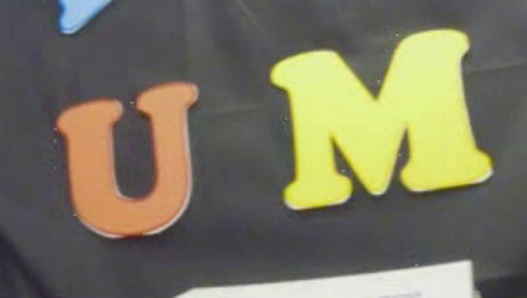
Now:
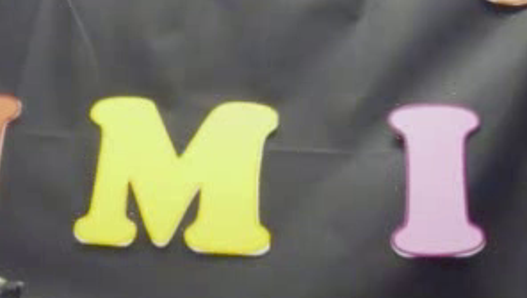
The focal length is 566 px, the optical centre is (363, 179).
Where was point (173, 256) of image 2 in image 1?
[394, 201]
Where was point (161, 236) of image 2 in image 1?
[377, 184]
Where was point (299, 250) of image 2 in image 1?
[522, 168]
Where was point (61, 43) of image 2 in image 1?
[218, 17]
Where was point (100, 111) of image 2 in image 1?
[281, 73]
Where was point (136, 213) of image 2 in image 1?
[346, 166]
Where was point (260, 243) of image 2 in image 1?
[482, 169]
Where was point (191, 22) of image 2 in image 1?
out of view
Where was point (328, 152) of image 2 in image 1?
out of view
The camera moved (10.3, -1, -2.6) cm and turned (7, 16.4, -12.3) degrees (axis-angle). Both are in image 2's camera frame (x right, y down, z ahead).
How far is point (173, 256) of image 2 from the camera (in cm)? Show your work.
Match in image 1: (394, 201)
Lens distortion: too large to triangulate
Depth ~ 93.7 cm
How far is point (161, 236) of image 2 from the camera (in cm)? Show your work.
Match in image 1: (377, 184)
Lens distortion: too large to triangulate
Depth ~ 93.9 cm
